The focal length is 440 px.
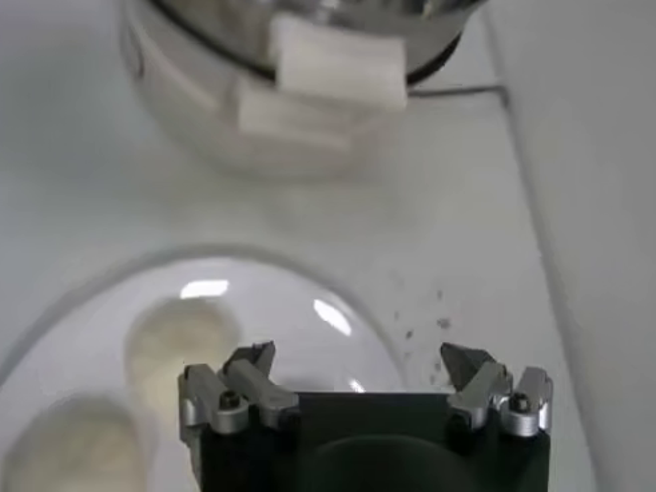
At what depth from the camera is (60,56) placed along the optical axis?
389mm

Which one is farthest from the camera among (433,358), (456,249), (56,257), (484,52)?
(484,52)

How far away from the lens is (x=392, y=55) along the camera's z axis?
0.925 feet

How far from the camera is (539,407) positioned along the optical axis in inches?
5.84

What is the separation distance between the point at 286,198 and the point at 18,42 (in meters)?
0.266

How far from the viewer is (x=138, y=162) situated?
0.381 m

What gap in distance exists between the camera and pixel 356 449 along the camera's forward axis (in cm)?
13.5

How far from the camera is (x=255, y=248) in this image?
367mm

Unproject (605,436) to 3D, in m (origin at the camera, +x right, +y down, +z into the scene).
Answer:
(0.278, 0.190, 0.426)

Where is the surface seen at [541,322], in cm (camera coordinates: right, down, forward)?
(22.4, 8.0, 44.9)

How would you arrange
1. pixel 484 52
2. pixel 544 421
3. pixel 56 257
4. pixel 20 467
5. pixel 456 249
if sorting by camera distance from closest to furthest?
1. pixel 544 421
2. pixel 20 467
3. pixel 56 257
4. pixel 456 249
5. pixel 484 52

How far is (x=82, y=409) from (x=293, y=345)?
15.9 centimetres

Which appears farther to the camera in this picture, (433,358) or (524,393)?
(433,358)

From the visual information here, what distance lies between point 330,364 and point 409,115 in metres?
0.279

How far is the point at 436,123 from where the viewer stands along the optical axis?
1.591 ft

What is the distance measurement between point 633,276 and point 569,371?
0.376ft

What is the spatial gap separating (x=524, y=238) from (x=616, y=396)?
182mm

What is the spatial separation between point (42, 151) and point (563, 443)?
53.7 cm

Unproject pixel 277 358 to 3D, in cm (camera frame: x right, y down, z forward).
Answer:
(-4.2, 9.3, 36.2)

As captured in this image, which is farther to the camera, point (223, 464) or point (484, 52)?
point (484, 52)

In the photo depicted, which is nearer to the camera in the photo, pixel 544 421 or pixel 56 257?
pixel 544 421

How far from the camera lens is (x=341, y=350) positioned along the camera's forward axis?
14.85 inches

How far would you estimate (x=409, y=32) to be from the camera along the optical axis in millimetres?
284
